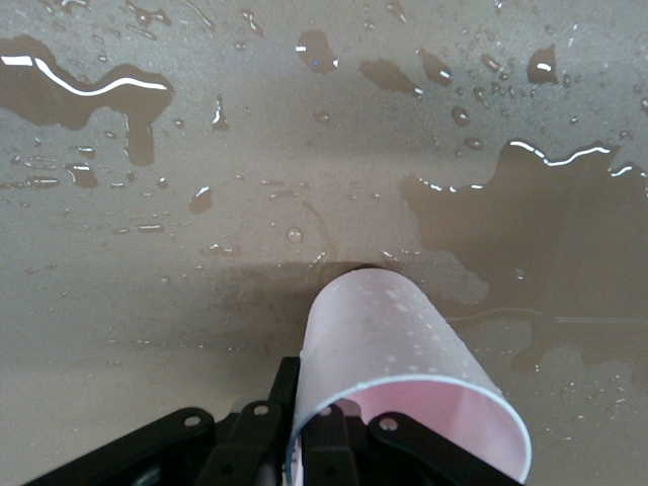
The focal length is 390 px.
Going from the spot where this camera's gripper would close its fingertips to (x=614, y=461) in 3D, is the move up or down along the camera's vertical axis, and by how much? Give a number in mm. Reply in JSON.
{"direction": "down", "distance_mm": 73}

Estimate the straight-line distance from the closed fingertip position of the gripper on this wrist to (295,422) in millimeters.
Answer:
46

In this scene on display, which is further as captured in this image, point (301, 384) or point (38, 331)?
point (38, 331)

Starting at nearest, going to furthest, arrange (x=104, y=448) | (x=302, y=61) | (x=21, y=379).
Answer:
(x=104, y=448) < (x=302, y=61) < (x=21, y=379)

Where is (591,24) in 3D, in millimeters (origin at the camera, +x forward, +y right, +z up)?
(151, 103, 86)

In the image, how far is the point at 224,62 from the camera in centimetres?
15.1

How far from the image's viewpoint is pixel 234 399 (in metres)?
0.215

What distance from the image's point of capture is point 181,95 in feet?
0.510

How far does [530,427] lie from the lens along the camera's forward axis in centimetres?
23.3

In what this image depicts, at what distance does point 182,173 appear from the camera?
0.548 ft

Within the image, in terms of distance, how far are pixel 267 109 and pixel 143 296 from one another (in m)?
0.107

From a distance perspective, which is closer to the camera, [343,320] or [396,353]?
[396,353]

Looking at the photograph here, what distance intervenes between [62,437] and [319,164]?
213 mm

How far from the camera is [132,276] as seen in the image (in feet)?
0.606

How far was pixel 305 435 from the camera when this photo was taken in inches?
4.15

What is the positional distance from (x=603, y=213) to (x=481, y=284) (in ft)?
0.210

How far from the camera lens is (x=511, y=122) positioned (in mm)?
164

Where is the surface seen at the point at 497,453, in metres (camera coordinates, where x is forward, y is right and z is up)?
(0.131, 0.058, -0.069)

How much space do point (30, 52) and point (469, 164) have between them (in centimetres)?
18.0

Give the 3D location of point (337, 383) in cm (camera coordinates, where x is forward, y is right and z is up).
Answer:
(11.1, 0.3, -3.9)

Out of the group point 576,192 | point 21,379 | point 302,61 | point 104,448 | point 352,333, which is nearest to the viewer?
point 104,448

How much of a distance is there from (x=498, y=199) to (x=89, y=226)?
7.26 inches

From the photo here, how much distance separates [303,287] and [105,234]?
9.3 centimetres

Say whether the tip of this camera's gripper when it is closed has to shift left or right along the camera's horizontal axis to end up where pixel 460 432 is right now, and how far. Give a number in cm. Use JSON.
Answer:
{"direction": "right", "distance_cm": 6.1}

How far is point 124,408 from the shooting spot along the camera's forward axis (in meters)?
0.215

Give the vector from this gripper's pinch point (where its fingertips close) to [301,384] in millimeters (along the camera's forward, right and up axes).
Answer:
(-31, 2, 16)

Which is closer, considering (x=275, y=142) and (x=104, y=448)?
(x=104, y=448)
